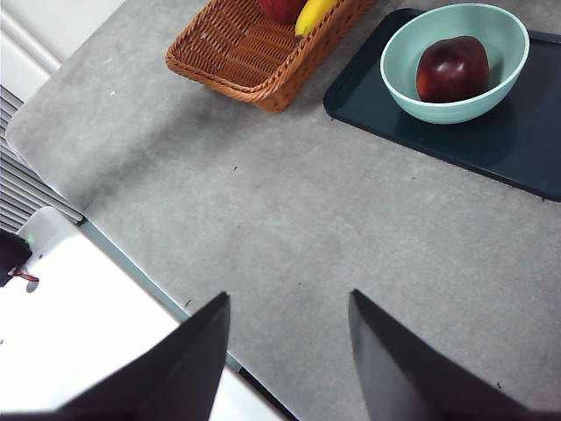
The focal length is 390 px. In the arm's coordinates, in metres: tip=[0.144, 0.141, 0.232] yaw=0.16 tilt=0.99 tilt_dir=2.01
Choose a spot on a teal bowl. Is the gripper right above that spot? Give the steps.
Teal bowl: at (501, 32)
Going straight down, the gripper lands at: (400, 395)
Gap right in the image: about 0.137 m
Gap up in the image: about 0.279 m
Image right, in the arm's axes = (cos(yaw), sin(yaw)) = (cos(0.16), sin(0.16)) = (0.987, 0.159)
Image up, in the arm's axes = (-sin(yaw), cos(yaw)) = (-0.159, 0.987)
Move = gap right * image right + gap up * image up = 0.137 * (0.987, 0.159) + 0.279 * (-0.159, 0.987) = (0.091, 0.297) m
Goal = tip + move = (0.144, 0.141) + (0.091, 0.297) = (0.235, 0.438) m
Length of the move = sqrt(0.091^2 + 0.297^2) = 0.311 m
Lined up (within 0.02 m)? 0.311 >= 0.02, so no
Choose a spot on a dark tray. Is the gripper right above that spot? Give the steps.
Dark tray: at (511, 145)
Going straight down, the gripper lands at: (400, 395)
Gap right in the image: about 0.124 m
Gap up in the image: about 0.193 m
Image right, in the arm's axes = (cos(yaw), sin(yaw)) = (cos(0.16), sin(0.16)) = (0.987, 0.159)
Image up, in the arm's axes = (-sin(yaw), cos(yaw)) = (-0.159, 0.987)
Move = gap right * image right + gap up * image up = 0.124 * (0.987, 0.159) + 0.193 * (-0.159, 0.987) = (0.092, 0.210) m
Goal = tip + move = (0.144, 0.141) + (0.092, 0.210) = (0.236, 0.351) m
Length of the move = sqrt(0.092^2 + 0.210^2) = 0.229 m
Lined up (within 0.02 m)? 0.229 >= 0.02, so no
